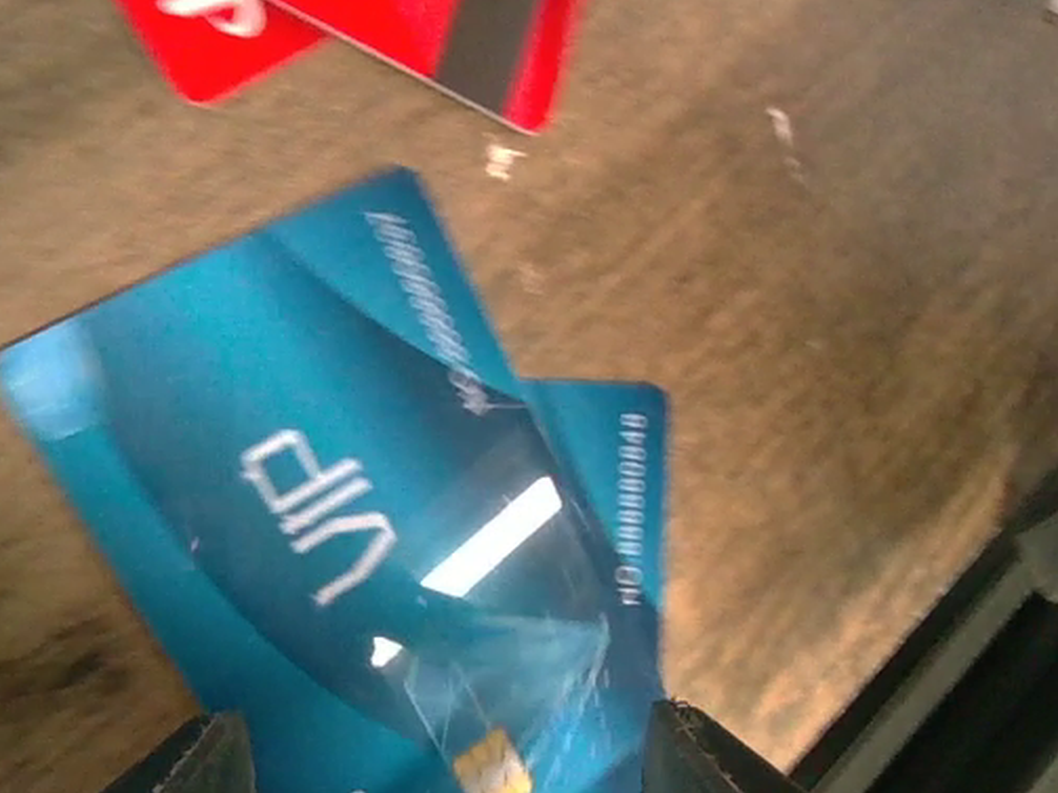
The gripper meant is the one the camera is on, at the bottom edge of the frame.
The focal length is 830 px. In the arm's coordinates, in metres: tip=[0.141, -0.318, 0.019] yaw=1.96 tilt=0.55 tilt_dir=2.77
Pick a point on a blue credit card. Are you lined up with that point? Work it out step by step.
Blue credit card: at (289, 430)
Spot straight below the gripper: (415, 728)
Offset right in the picture ≈ -0.016 m
Offset up in the picture ≈ 0.038 m
Picture right, in the arm's axes = (cos(yaw), sin(yaw)) = (cos(1.96), sin(1.96)) = (-0.379, 0.925)
Picture up, in the arm's axes = (-sin(yaw), cos(yaw)) = (-0.925, -0.379)
Move = offset right · picture right + offset up · picture up = -0.016 · (-0.379, 0.925) + 0.038 · (-0.925, -0.379) = (-0.029, -0.029) m
New position = tip + move = (0.141, -0.318) + (-0.029, -0.029) = (0.112, -0.347) m
Length of the move = √((-0.029)² + (-0.029)²) = 0.041 m
Lined up (within 0.02 m)? 0.041 ≥ 0.02, so no
